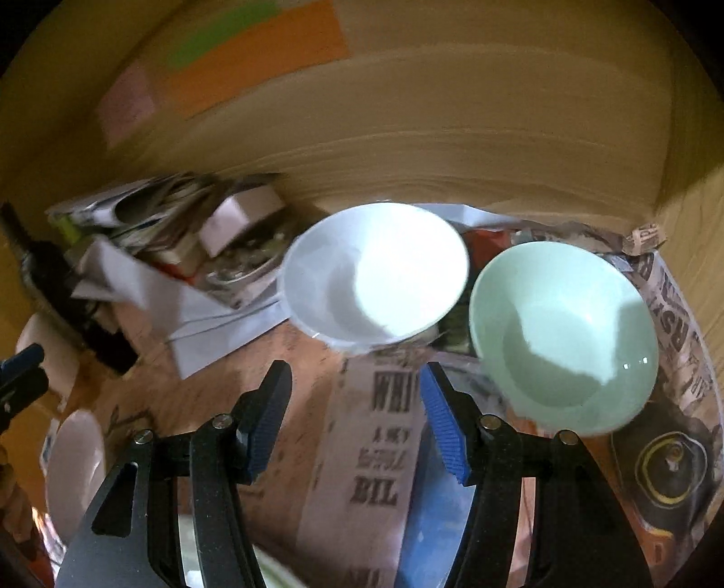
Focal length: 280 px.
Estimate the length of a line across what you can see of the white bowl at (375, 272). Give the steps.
True span ≈ 14.1 cm
Opposite edges: (288, 312), (461, 237)
Span in the image = √((461 - 288)² + (312 - 237)²) = 189 px
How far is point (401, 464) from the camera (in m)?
0.15
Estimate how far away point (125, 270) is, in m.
0.23
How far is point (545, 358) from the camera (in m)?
0.17
